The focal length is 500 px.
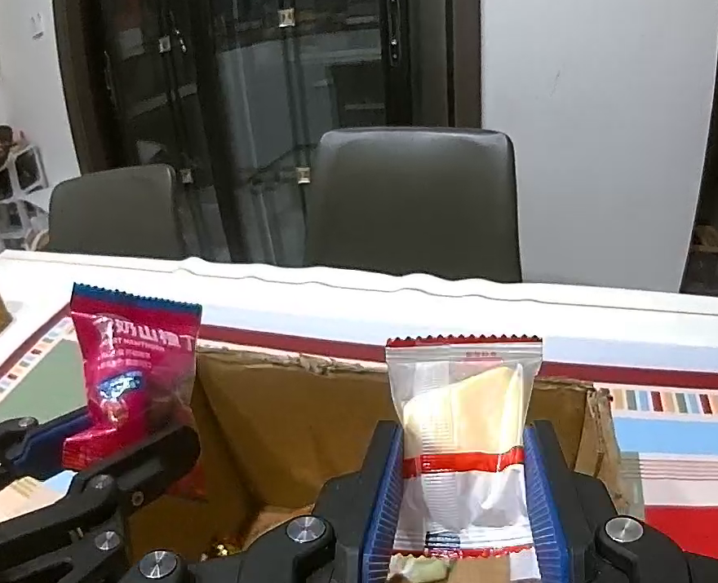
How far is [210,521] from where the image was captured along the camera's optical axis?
0.299 metres

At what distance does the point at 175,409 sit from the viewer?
0.566ft

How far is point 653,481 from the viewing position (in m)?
0.316

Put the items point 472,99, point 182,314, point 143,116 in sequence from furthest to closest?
point 143,116 → point 472,99 → point 182,314

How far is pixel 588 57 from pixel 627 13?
5.98 inches

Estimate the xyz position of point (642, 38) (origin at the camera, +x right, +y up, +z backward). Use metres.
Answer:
(0.642, 0.617, -0.948)

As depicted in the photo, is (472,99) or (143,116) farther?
(143,116)

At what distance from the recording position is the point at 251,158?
5.512 feet

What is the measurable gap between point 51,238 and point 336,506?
1.086 m

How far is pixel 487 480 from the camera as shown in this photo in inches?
4.70

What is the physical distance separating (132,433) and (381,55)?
1371mm

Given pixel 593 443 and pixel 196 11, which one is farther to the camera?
pixel 196 11

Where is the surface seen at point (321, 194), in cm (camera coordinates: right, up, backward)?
(-7.3, 17.8, -92.3)

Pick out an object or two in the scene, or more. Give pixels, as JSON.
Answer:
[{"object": "soft clear-wrapped pale pastry", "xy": [463, 414]}]

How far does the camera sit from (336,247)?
0.924 metres

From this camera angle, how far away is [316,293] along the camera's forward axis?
623 mm

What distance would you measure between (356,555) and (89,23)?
217.0cm

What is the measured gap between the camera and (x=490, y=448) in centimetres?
12.1
